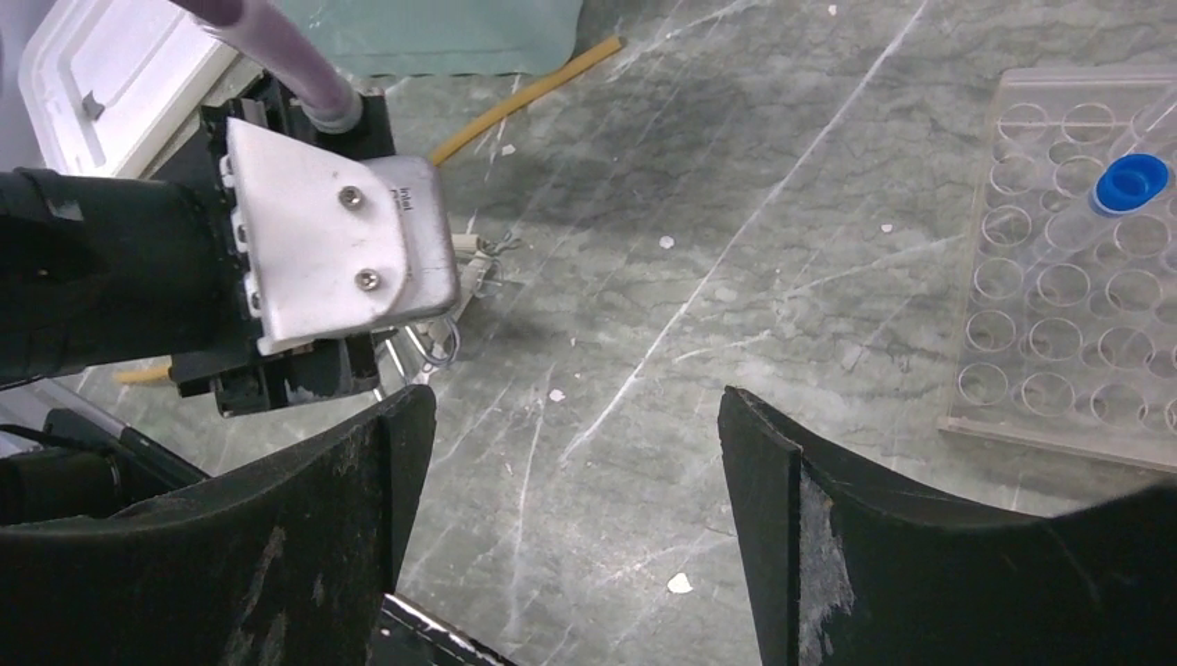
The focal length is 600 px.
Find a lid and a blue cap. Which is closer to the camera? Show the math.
Lid: at (124, 63), depth ≈ 50.6 cm
Blue cap: at (1134, 179), depth ≈ 15.9 cm
Compare the depths: 15.9 < 50.6
Closer: blue cap
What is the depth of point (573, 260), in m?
0.315
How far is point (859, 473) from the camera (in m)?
0.090
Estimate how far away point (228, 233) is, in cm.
18.0
